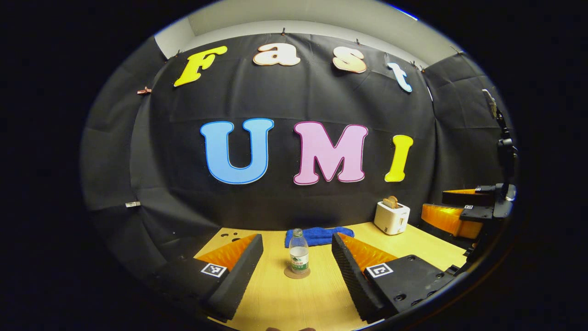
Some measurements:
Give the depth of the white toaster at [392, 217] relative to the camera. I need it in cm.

About 62.7 centimetres.

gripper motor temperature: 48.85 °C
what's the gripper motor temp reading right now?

48.85 °C

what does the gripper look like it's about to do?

Probably grasp the bottle

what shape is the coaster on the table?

The coaster is round.

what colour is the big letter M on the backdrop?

The M is pink.

